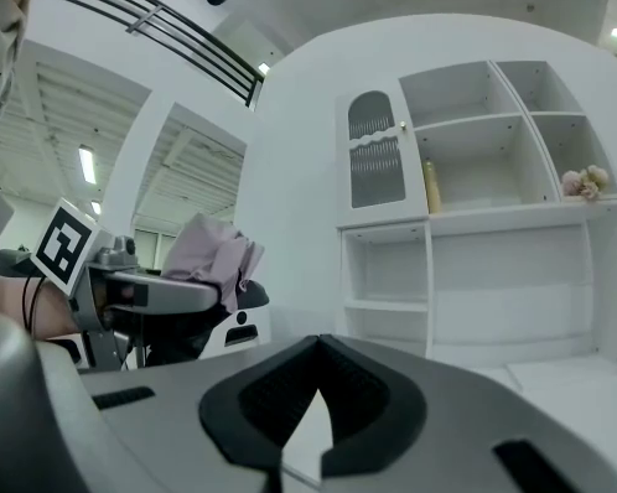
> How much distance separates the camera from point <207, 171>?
2.51 meters
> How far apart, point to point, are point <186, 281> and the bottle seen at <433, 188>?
0.68 meters
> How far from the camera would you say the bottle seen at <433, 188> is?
0.54 meters
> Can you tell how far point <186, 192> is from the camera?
3.13 meters
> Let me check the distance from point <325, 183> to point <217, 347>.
0.94 meters
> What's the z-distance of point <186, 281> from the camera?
0.16 meters
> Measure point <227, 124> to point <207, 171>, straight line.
1.24 meters
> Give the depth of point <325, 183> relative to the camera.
1.02 meters
